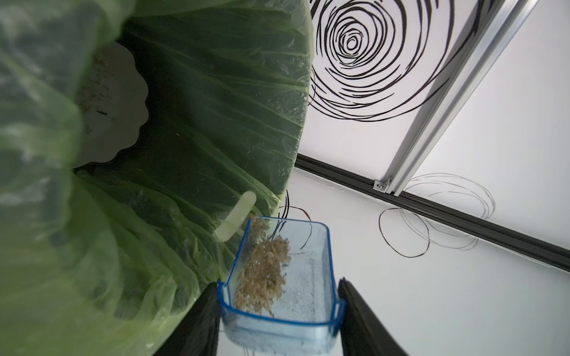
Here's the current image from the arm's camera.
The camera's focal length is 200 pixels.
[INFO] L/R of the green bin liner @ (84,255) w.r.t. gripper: left
